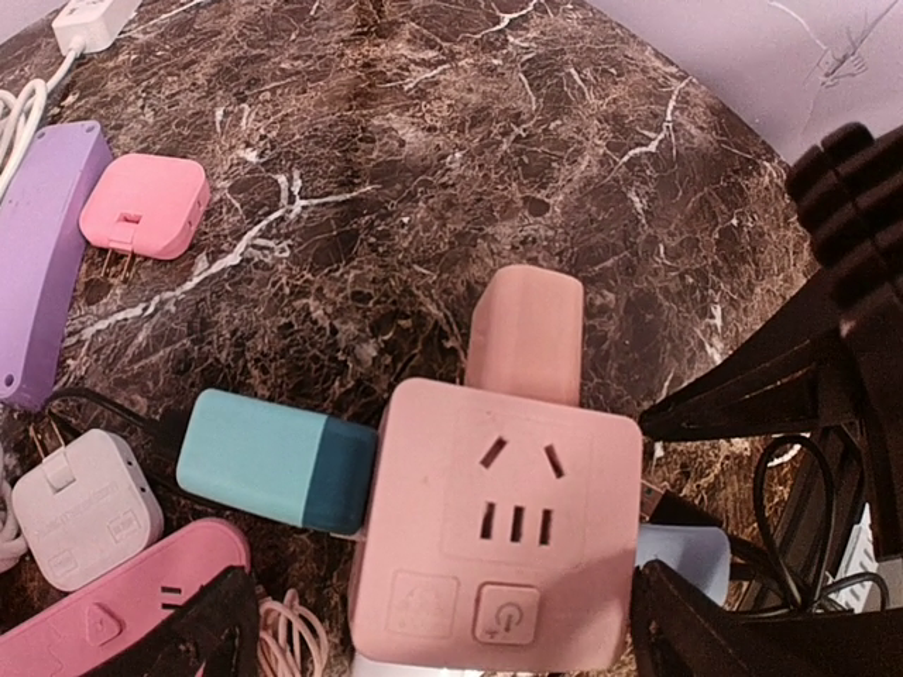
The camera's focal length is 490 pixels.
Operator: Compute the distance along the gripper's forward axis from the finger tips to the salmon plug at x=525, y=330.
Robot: 5.3 cm
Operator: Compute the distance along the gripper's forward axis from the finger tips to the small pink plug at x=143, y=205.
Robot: 15.5 cm
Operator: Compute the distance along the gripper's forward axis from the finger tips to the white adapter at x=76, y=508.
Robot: 4.7 cm
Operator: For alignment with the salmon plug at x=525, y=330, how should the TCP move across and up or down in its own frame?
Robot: right 2.0 cm, up 3.8 cm
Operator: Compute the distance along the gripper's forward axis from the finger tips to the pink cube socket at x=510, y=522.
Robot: 0.7 cm
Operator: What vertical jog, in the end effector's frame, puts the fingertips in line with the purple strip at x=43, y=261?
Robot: up 5.0 cm
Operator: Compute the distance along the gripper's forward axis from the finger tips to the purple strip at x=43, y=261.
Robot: 11.0 cm
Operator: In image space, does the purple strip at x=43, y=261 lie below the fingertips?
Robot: no
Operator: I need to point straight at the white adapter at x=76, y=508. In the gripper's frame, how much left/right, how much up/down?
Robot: left 15.1 cm, down 3.8 cm
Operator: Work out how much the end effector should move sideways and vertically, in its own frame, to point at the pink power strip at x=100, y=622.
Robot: left 12.2 cm, down 5.3 cm
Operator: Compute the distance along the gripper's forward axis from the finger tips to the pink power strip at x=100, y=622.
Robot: 0.7 cm
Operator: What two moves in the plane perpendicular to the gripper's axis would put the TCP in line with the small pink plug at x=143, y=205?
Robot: left 15.4 cm, up 6.5 cm
